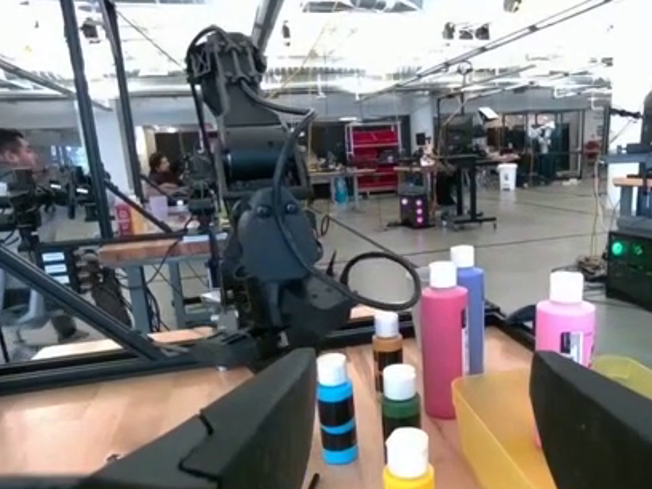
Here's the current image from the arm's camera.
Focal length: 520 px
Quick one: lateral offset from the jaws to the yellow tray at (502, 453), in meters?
right 0.08 meters

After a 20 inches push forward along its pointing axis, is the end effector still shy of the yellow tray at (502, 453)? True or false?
false

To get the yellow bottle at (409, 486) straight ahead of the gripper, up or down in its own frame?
down

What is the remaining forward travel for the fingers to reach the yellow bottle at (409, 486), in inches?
roughly 6 inches

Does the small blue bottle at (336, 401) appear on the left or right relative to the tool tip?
left

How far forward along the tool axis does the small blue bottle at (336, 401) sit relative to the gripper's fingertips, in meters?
roughly 0.30 meters

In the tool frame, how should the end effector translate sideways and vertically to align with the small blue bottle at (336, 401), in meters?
left 0.05 meters, then down 0.20 meters

